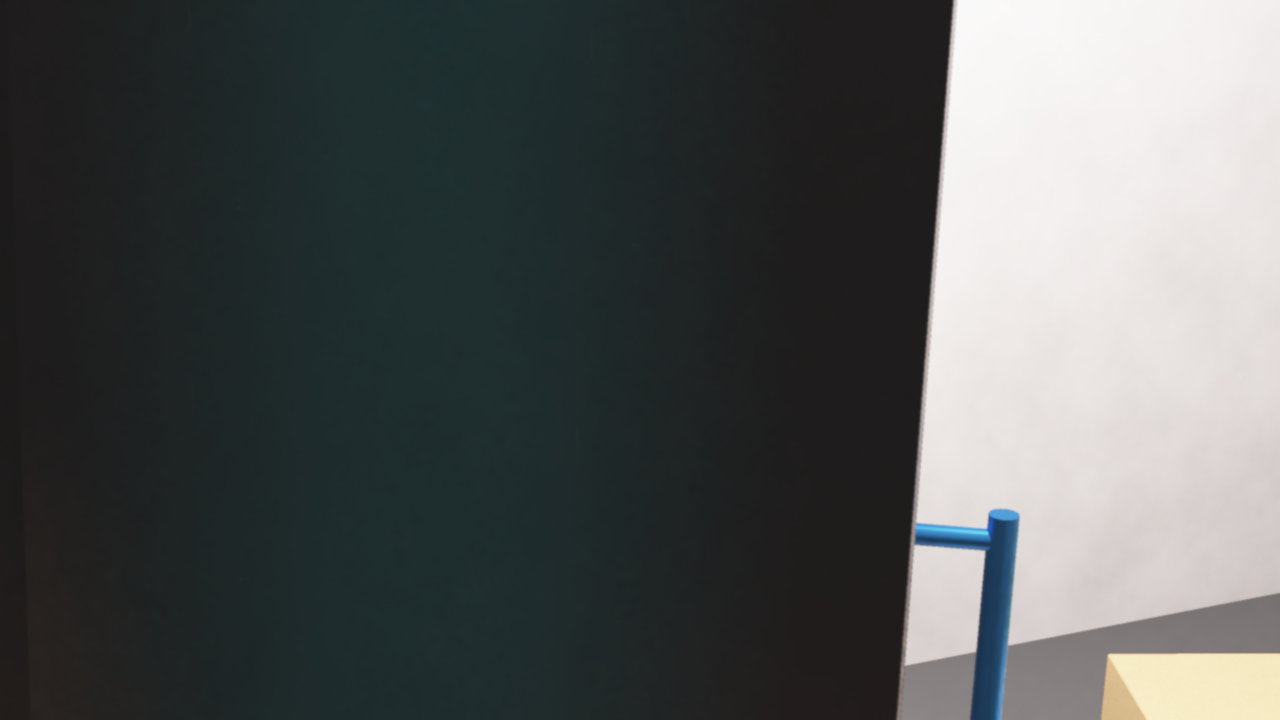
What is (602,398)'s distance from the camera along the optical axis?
2.301 feet

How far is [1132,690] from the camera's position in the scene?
1515mm

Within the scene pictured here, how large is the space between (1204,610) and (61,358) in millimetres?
1198

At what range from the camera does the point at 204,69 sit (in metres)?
0.694

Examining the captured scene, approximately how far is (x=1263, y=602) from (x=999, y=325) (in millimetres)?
311

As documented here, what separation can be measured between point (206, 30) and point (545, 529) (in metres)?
0.154

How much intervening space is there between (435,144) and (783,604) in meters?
0.148

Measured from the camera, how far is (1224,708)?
58.99 inches

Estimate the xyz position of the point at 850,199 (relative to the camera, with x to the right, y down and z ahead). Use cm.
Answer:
(5.1, -3.9, 67.3)

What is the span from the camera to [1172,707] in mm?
1497

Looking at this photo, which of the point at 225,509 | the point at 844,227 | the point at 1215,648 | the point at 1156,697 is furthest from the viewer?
the point at 1215,648

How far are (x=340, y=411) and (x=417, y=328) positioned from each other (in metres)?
0.032

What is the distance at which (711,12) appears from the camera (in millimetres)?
665

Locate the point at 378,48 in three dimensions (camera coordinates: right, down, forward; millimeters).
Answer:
(-65, -77, 683)

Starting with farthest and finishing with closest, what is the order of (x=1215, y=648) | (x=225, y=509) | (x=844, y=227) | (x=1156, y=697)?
(x=1215, y=648) → (x=1156, y=697) → (x=225, y=509) → (x=844, y=227)

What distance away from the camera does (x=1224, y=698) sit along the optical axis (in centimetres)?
151.0

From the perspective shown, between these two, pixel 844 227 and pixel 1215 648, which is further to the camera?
pixel 1215 648

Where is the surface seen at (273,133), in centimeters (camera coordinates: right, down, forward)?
(-9.2, -5.7, 69.5)

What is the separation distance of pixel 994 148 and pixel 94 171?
0.964 meters

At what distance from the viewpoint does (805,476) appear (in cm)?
69.8

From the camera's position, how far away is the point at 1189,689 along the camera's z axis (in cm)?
151.9
